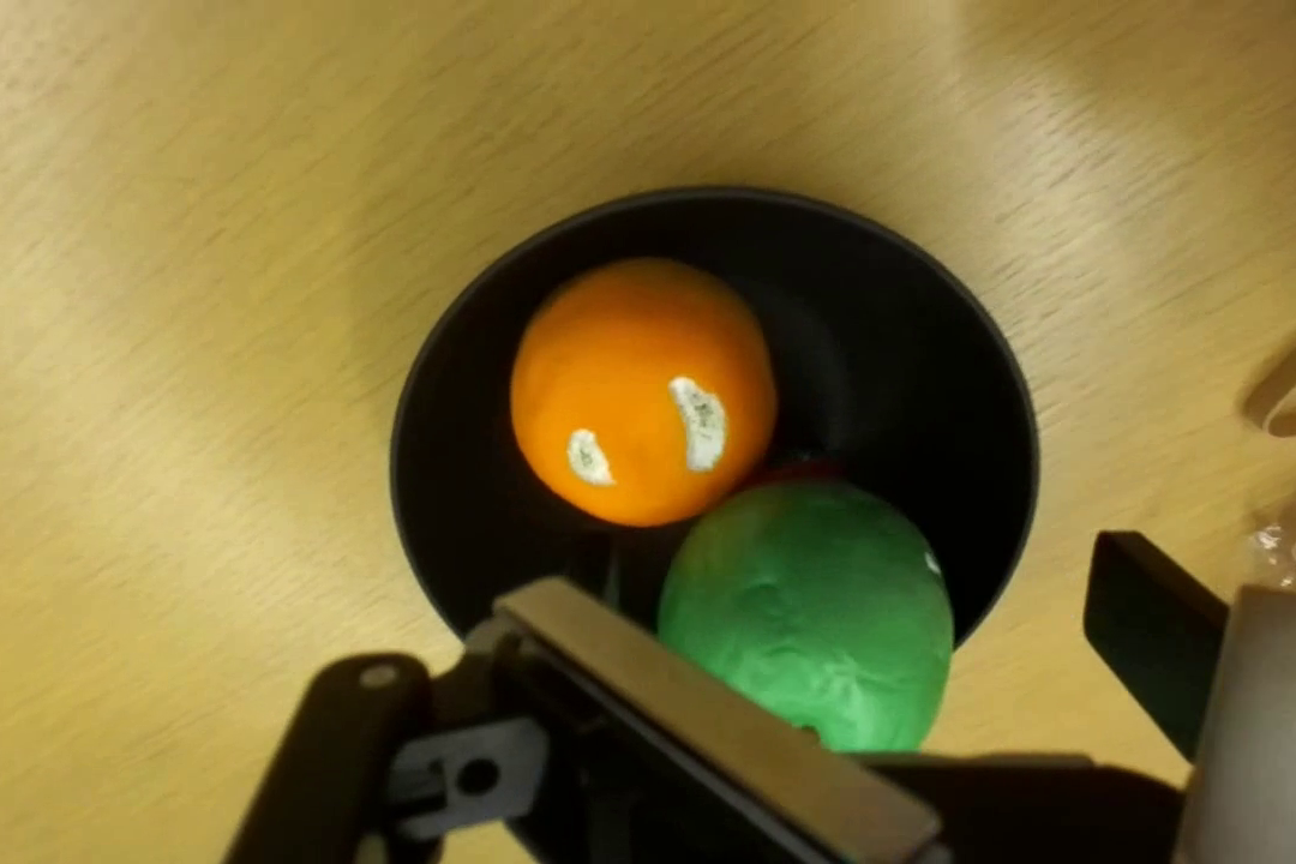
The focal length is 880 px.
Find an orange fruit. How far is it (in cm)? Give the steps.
Pixel: (643, 396)
Edge pixels: (511, 424), (770, 363)
Size in the image = sqrt((770 - 511)^2 + (424 - 363)^2) = 266 px
Actual size ≈ 7.0 cm
Distance from the camera = focal length * actual size / size in the image = 880 * 7.0 / 266 = 23.2 cm
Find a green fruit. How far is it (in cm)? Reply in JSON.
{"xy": [819, 600], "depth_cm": 20.2}
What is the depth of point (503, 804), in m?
0.113
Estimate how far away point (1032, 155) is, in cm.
25.4
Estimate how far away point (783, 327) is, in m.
0.277
